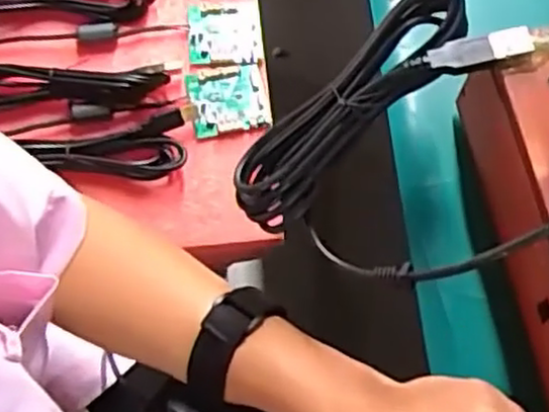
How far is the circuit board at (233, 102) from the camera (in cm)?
58.0
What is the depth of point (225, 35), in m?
0.601
